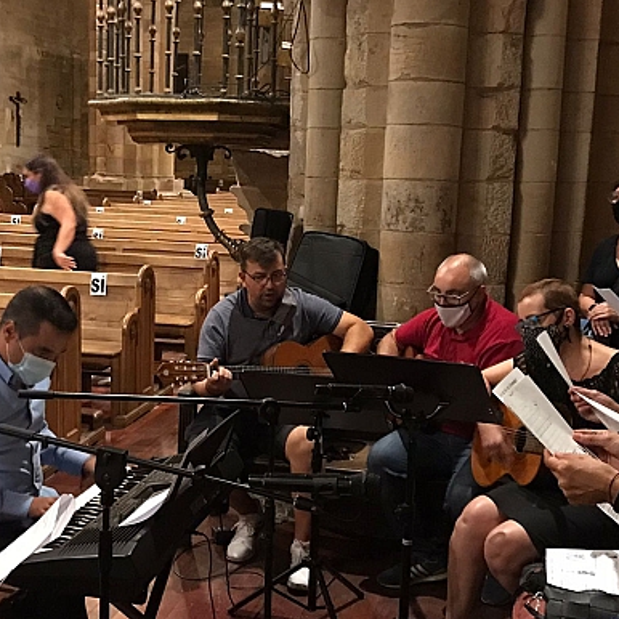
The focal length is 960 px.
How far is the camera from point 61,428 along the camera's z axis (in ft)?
17.9

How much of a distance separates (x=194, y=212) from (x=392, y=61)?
6.90 m

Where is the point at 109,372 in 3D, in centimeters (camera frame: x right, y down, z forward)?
(-138, 44, 661)

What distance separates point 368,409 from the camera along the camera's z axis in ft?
10.0

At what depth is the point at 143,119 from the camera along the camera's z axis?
6.12 meters

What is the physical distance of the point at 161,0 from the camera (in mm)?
13634

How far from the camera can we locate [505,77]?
16.5 feet

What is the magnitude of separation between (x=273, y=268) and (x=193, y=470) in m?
2.21

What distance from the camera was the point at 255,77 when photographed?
6.44 meters

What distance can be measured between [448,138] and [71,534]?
10.2 ft

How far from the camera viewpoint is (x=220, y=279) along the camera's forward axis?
8.03 m

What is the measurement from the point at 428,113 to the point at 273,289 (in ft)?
4.40

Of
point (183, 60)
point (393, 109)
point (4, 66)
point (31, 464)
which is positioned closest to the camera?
point (31, 464)

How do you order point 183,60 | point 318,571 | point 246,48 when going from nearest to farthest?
point 318,571 < point 246,48 < point 183,60

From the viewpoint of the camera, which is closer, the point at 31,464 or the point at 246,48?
the point at 31,464

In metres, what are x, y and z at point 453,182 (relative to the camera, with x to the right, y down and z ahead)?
(0.74, -0.66, 5.05)

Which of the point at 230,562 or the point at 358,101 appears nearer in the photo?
the point at 230,562

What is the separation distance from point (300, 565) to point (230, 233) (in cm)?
629

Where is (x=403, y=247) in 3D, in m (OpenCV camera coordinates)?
(0.49, -0.32, 5.07)

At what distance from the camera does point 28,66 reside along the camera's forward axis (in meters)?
19.4

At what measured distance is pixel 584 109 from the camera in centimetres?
525

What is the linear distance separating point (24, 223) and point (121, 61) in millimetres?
4264

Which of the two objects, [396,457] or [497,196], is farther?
[497,196]
